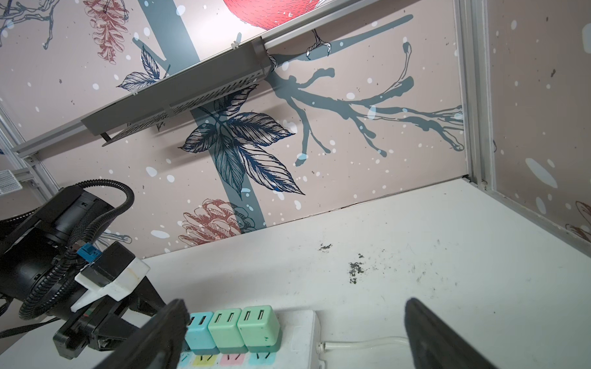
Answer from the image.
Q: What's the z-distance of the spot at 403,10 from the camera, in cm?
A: About 45.8cm.
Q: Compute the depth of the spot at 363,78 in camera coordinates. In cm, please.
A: About 51.6cm.
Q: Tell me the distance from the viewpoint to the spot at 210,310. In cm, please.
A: About 40.8cm.
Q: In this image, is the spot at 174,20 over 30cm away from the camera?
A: Yes.
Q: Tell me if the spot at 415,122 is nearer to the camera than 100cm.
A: Yes.
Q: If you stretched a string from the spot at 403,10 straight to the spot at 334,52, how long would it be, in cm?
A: About 15.6cm.
